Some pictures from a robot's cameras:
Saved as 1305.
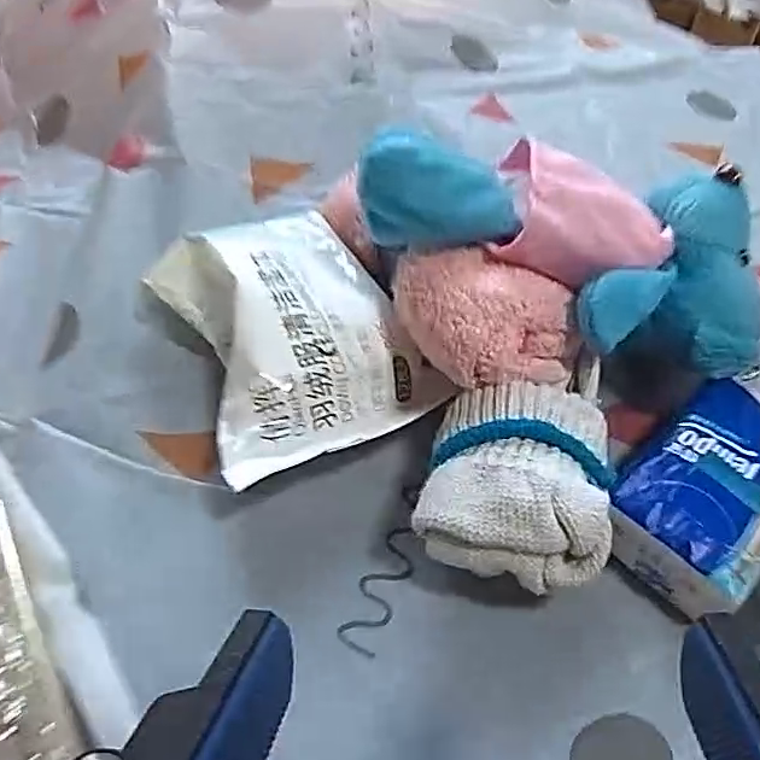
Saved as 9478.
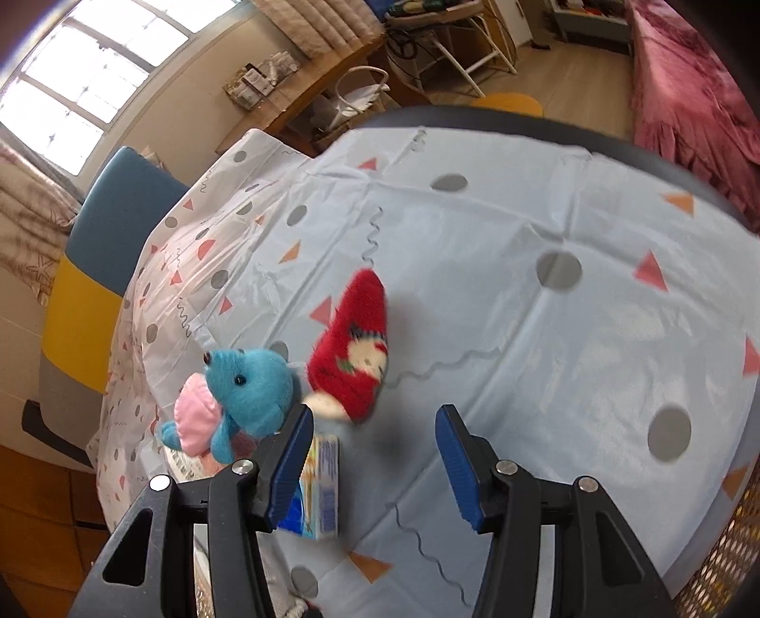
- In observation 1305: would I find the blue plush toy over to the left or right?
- right
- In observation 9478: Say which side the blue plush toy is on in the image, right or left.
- left
